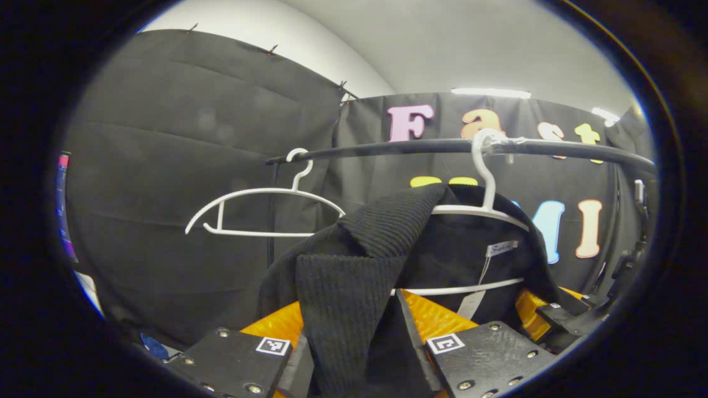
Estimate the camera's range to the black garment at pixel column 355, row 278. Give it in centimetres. roughly 9.1 centimetres
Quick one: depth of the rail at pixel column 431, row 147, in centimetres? roughly 21.8 centimetres
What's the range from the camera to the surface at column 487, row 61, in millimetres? roughly 1356 millimetres
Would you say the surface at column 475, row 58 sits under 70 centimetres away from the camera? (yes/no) no
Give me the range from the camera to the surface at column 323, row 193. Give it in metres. roughly 1.248 metres
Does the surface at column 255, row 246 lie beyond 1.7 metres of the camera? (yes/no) no
